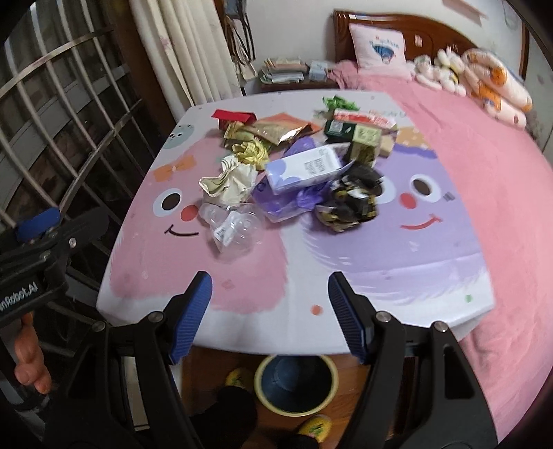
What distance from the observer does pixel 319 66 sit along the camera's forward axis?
1.102 meters

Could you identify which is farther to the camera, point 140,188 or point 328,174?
point 140,188

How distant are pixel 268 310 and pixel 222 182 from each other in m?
0.195

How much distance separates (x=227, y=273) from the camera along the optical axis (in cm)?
28.7

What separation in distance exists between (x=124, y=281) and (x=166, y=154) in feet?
1.131

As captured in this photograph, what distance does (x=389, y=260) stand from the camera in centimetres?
25.9

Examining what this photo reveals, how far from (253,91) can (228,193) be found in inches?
52.57

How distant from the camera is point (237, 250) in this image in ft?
1.005

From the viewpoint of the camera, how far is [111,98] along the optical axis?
0.548m

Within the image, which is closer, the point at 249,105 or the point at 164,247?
the point at 164,247

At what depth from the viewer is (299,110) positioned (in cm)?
51.8

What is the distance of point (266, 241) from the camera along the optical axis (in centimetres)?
30.7

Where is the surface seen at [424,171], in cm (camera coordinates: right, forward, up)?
(30.4, 34.0, 9.4)

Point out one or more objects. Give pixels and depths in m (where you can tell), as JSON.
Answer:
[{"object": "cartoon-printed table", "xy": [397, 287], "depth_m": 0.236}, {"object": "clear crushed plastic cup", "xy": [235, 228]}, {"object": "crumpled cream wrapper", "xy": [230, 181], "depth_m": 0.321}, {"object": "white-and-purple carton", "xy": [306, 168], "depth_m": 0.262}, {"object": "dark crumpled wrapper", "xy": [353, 202], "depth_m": 0.262}, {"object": "red box", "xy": [233, 117], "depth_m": 0.439}]

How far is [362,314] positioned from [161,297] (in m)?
0.292

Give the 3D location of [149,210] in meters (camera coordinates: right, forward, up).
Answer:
(-0.251, 0.384, 0.015)

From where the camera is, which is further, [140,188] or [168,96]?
[168,96]

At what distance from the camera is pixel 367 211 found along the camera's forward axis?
26.0 cm
